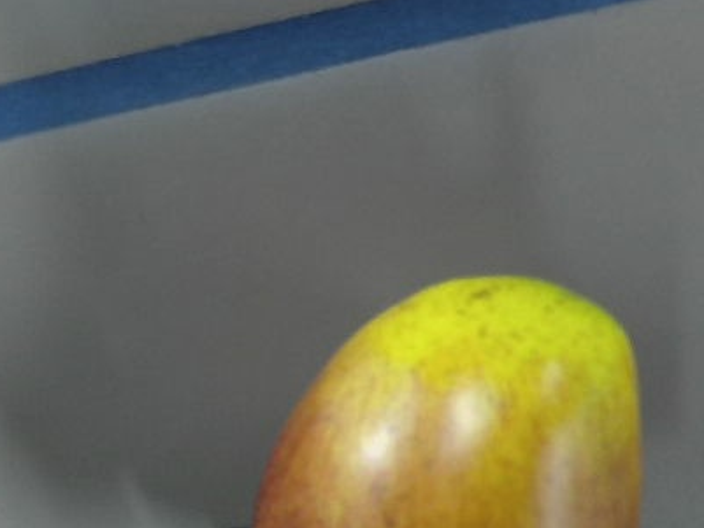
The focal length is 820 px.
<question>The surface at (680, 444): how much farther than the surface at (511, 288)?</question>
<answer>The surface at (680, 444) is farther by 3.5 cm.</answer>
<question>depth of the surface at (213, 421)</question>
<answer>It's roughly 16.8 cm from the lens.</answer>
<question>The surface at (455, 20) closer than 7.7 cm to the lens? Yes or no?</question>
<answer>No</answer>
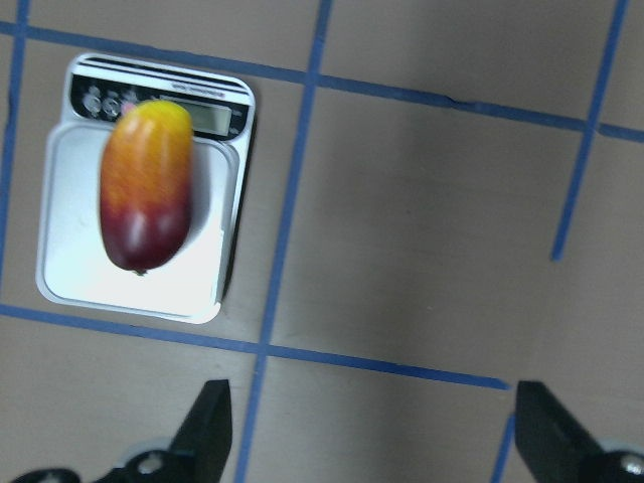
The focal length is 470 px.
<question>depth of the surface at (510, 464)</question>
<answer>It's roughly 45.6 cm from the lens.</answer>
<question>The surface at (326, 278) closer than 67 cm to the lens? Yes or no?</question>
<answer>Yes</answer>
